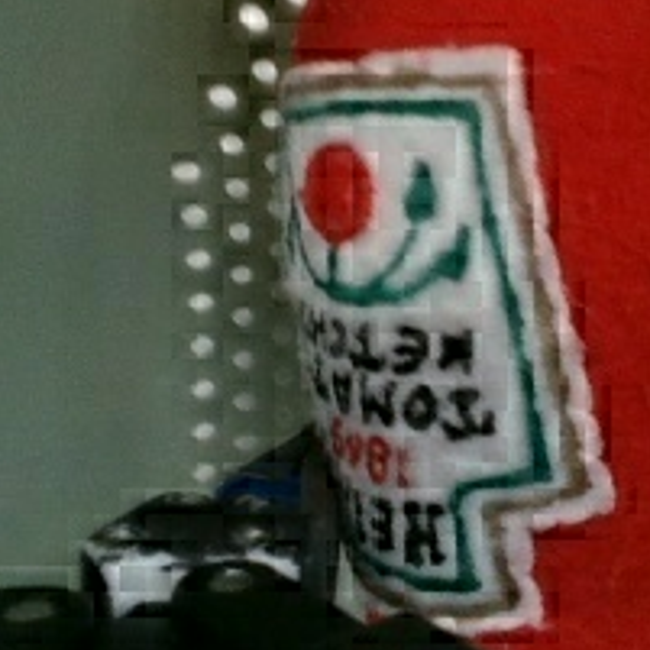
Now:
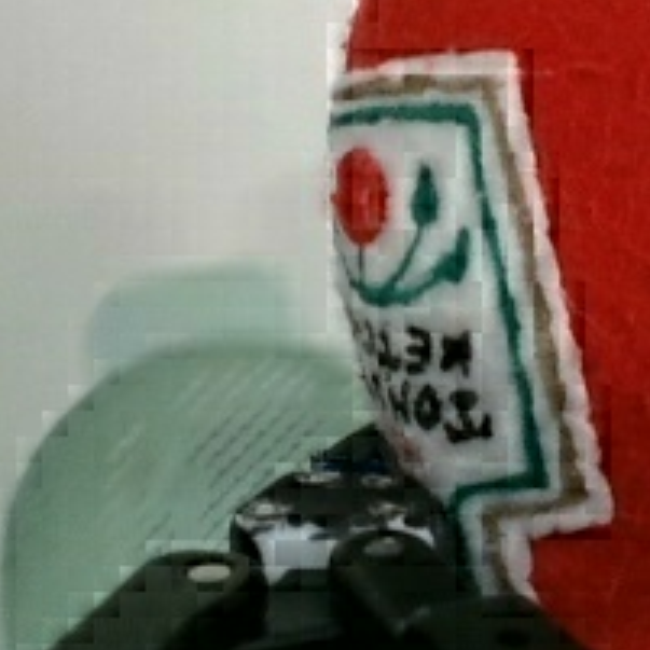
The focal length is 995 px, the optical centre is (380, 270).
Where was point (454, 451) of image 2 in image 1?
moved
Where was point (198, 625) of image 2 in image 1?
on the gripper
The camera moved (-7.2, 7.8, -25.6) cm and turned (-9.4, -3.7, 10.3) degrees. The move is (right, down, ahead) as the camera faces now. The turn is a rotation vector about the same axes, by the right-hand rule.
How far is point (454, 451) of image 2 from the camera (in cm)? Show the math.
Same point in image 1: it moved, so can't triangulate
Estimated depth ≈ 13.3 cm
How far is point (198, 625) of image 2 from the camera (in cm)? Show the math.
Same point in image 1: it moves with the camera, so can't triangulate
Estimated depth ≈ 9.2 cm
